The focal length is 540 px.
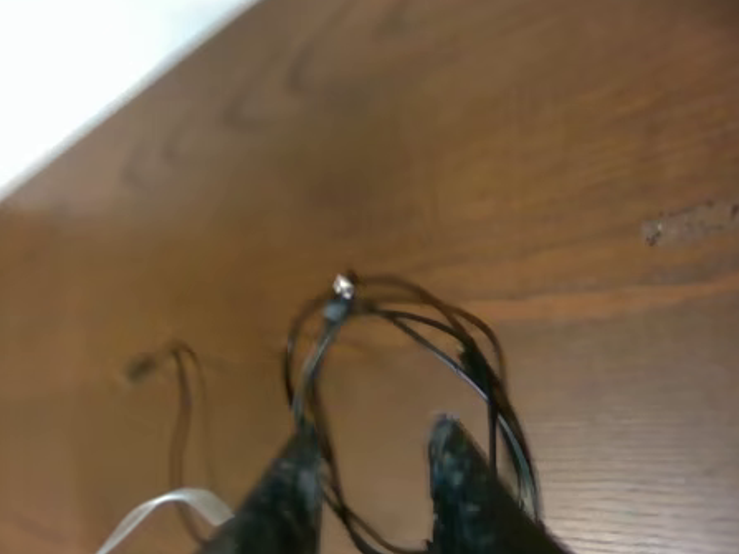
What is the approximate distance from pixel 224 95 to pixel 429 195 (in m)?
0.278

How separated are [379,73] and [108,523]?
591mm

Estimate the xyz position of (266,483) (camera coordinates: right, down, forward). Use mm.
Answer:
(-14, 28, 74)

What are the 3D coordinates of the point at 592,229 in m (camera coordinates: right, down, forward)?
(0.129, -0.028, 0.312)

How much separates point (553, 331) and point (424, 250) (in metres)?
0.106

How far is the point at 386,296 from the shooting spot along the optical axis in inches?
15.72

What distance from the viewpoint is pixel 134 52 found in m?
0.574

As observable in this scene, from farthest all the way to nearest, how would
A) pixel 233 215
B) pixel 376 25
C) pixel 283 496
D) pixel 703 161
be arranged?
pixel 233 215
pixel 376 25
pixel 703 161
pixel 283 496

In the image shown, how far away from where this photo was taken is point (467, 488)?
7.1cm

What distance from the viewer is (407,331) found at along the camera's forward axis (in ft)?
1.266

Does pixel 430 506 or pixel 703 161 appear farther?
pixel 430 506

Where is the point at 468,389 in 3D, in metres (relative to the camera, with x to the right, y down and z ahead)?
(0.065, 0.074, 0.353)

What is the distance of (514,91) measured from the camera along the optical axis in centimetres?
34.7

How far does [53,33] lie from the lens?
1.740 feet

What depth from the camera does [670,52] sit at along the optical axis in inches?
11.51

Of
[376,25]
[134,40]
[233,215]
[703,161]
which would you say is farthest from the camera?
[134,40]

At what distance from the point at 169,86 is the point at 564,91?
0.456m

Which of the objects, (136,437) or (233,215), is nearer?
(233,215)

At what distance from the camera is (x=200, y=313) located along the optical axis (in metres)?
0.539

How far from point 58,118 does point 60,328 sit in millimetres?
286

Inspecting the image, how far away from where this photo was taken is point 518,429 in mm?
331

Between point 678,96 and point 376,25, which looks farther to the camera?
point 376,25

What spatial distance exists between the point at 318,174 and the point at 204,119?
0.187m
